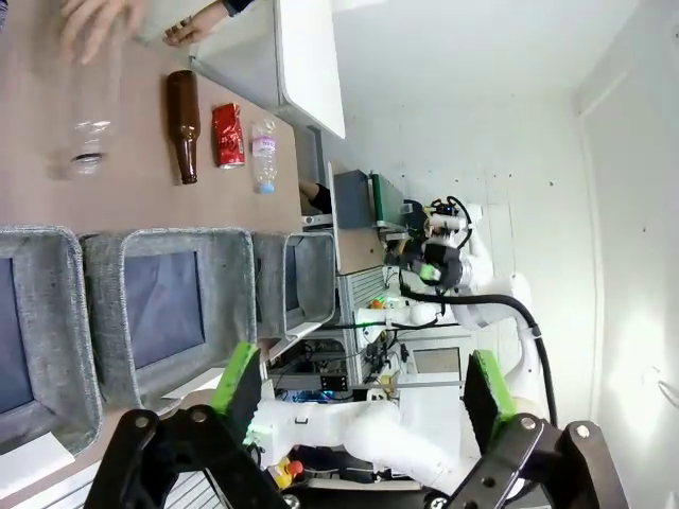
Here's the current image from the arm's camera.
- true width of the can @ (227, 126): 2 inches.
- front-most of the blue cap @ (267, 188), the can @ (227, 126): The can.
